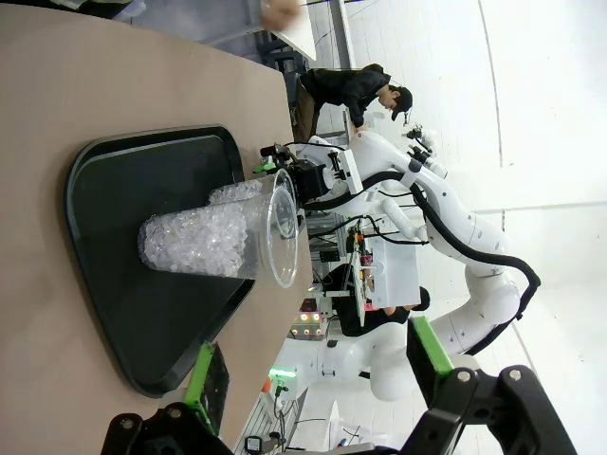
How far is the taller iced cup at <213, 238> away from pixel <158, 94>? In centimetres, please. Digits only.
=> 20.7
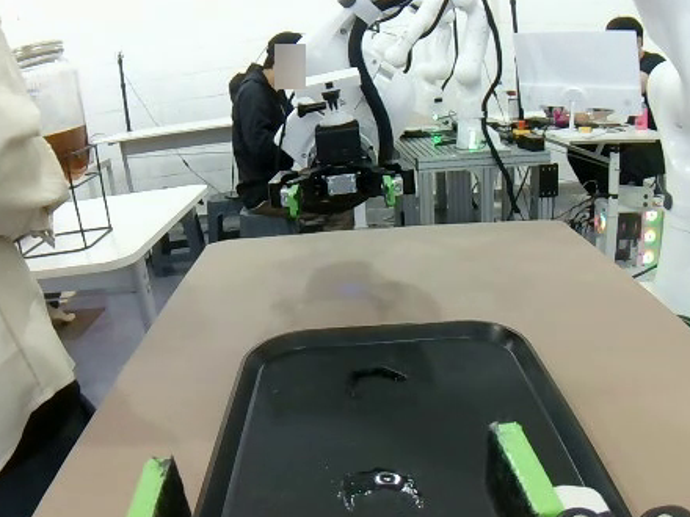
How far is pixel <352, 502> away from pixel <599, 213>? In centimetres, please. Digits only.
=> 260.7
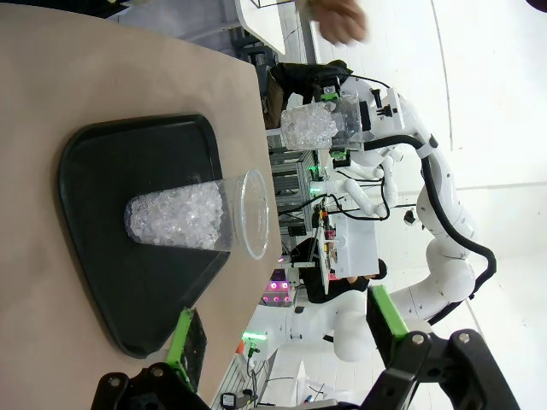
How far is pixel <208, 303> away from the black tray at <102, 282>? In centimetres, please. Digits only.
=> 25.1
